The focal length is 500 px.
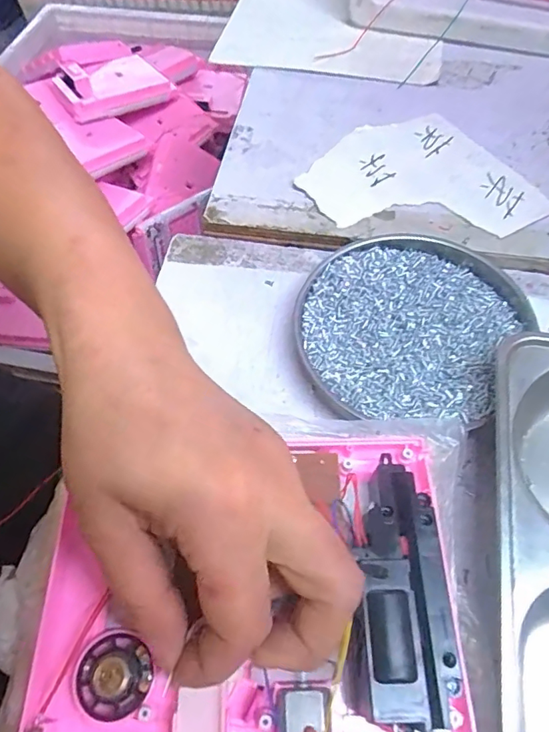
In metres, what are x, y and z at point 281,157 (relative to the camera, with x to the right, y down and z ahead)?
(0.005, -0.161, 0.388)

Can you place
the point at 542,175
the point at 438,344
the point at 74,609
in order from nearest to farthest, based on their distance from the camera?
the point at 74,609 < the point at 438,344 < the point at 542,175

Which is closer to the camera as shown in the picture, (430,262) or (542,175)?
(430,262)

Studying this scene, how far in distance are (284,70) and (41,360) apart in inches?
16.53

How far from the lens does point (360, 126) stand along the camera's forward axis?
1.335ft

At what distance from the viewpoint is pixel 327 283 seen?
12.14 inches

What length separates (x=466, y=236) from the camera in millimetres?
338

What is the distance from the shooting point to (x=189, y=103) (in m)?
0.810

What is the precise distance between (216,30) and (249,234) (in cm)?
83.6

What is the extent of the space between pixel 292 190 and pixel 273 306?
9.3 centimetres

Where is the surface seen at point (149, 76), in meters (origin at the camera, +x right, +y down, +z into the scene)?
(-0.195, -0.452, 0.788)

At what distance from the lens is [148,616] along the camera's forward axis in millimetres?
174

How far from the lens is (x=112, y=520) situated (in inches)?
6.71

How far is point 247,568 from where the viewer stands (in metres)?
0.161

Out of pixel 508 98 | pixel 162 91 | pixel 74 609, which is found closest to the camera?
pixel 74 609

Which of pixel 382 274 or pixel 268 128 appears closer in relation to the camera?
pixel 382 274

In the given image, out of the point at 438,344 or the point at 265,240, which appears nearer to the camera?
the point at 438,344

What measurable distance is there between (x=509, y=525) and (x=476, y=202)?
23.4cm

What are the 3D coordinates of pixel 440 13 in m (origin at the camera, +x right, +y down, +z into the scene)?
(0.152, -0.322, 0.456)

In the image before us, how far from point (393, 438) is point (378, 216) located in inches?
7.10

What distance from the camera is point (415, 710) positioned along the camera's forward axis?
16.6 cm

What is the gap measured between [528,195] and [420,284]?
0.413ft

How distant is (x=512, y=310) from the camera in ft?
0.979
